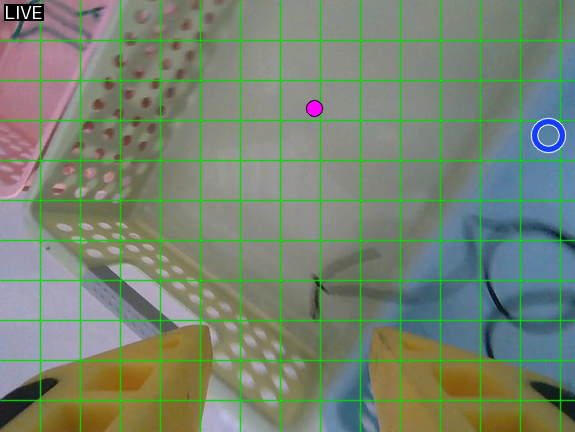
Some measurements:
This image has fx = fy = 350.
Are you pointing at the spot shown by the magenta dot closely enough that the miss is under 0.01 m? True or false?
false
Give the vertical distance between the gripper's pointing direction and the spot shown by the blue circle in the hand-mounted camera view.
0.025 m up
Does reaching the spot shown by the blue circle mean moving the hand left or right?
right
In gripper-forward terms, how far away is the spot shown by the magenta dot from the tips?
about 0.179 m
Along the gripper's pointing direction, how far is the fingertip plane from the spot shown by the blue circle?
about 0.127 m
